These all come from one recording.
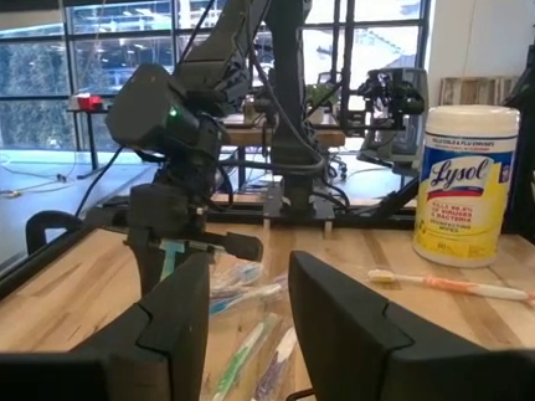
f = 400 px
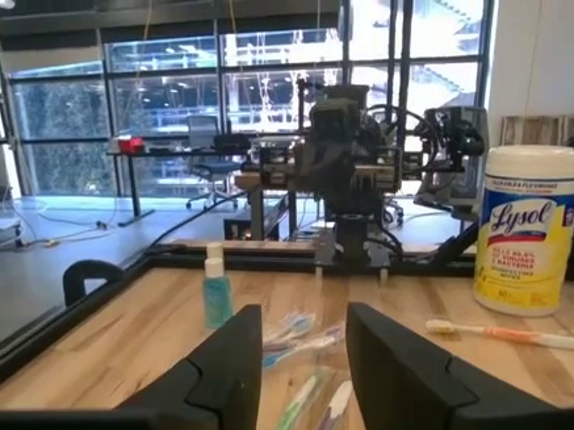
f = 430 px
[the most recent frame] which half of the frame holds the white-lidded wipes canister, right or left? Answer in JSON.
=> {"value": "right"}
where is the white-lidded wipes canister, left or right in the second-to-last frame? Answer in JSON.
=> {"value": "right"}
